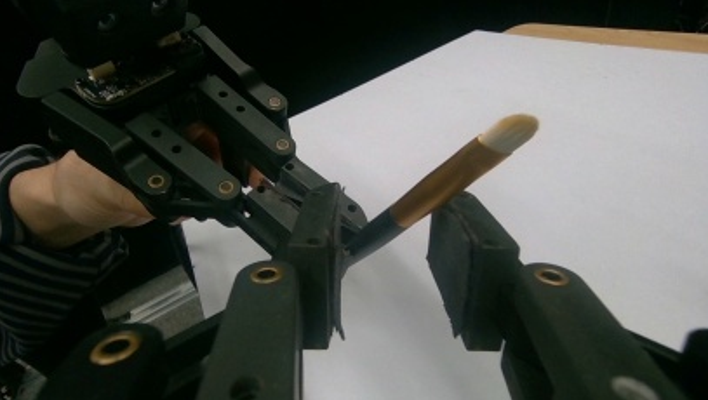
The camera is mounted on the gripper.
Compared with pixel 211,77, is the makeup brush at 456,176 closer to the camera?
yes
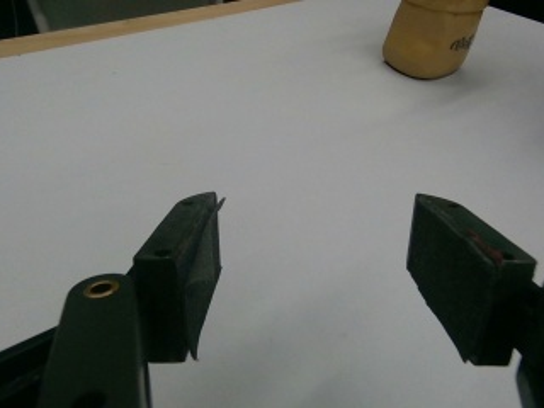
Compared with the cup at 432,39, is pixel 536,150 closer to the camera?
yes
